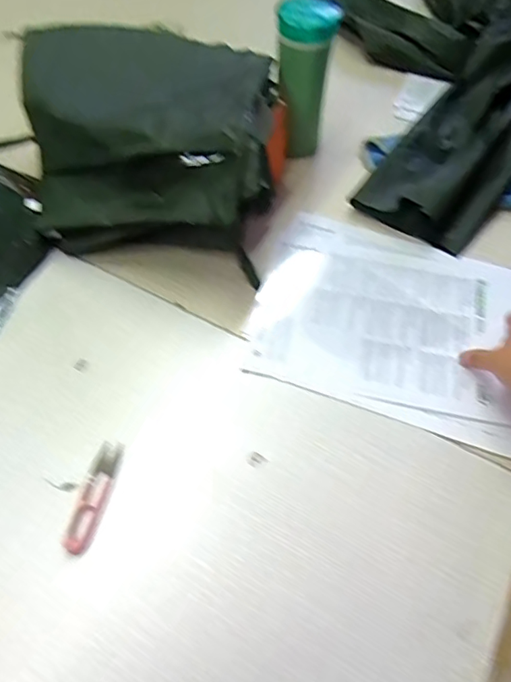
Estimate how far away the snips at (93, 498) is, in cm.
48.4
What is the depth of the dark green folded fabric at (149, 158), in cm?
65.1
